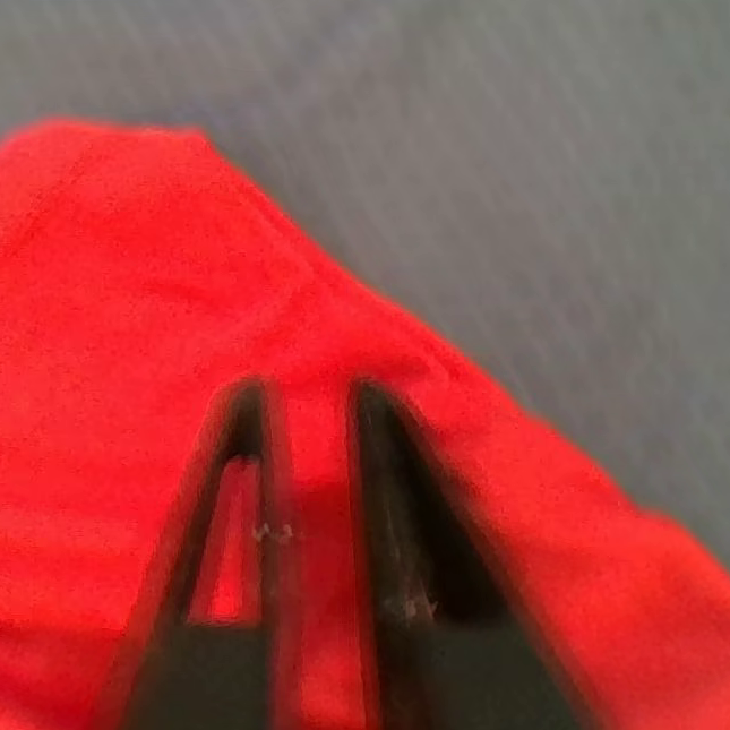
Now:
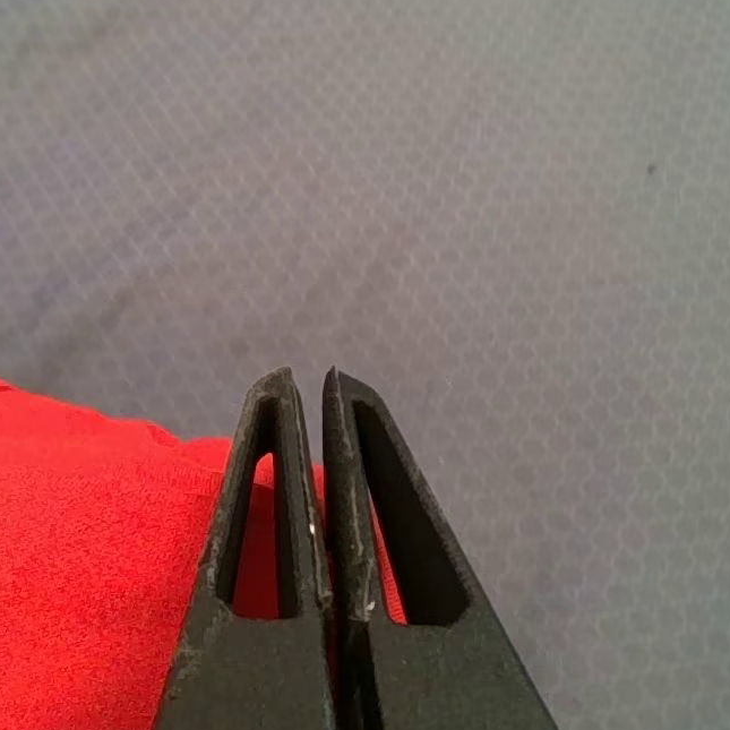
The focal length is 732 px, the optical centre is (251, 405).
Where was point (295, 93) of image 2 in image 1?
out of view
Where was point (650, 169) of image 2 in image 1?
out of view
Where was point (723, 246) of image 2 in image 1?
out of view
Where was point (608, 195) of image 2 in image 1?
out of view
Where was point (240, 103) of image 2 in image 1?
out of view
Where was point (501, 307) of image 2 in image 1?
out of view
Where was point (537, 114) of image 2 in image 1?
out of view
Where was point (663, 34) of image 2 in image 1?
out of view
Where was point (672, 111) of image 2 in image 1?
out of view
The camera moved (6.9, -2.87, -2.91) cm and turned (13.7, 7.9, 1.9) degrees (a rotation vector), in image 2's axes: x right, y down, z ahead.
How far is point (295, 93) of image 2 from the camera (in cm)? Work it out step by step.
Same point in image 1: out of view, so can't triangulate
Estimated depth ≈ 23.7 cm
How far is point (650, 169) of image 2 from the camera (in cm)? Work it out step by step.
Same point in image 1: out of view, so can't triangulate
Estimated depth ≈ 22.2 cm
